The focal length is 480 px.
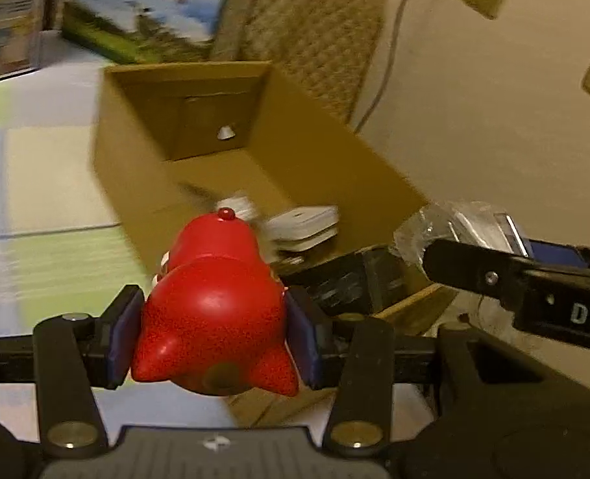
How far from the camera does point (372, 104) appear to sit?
1.05 meters

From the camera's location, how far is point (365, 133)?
42.79 inches

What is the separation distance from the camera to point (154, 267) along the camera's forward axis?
0.40 meters

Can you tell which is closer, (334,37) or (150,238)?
(150,238)

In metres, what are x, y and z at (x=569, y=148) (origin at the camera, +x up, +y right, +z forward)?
(0.134, 0.466, 0.710)

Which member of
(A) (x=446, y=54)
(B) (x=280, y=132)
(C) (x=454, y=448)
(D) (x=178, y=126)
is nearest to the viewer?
(C) (x=454, y=448)

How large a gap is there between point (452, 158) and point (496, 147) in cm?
10.5

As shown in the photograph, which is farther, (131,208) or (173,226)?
(131,208)

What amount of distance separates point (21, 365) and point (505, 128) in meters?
0.87

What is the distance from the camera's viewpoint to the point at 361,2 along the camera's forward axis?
2.977 ft

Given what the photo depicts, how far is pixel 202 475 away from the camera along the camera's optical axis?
0.06 meters

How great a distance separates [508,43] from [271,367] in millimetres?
831

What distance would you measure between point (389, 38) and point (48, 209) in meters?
0.82

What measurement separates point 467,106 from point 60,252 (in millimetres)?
758

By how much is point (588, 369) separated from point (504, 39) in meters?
0.60

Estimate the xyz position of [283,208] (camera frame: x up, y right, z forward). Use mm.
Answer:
(37, -13, 567)

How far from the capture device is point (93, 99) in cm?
58.6

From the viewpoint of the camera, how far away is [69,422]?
0.06 metres

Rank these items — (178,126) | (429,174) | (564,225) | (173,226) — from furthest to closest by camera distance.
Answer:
(429,174) > (564,225) > (178,126) > (173,226)

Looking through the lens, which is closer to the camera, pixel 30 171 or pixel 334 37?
pixel 30 171

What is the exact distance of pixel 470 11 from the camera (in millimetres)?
804

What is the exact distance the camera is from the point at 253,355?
0.13m

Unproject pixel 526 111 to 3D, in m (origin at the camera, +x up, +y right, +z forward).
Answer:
(0.207, 0.413, 0.764)
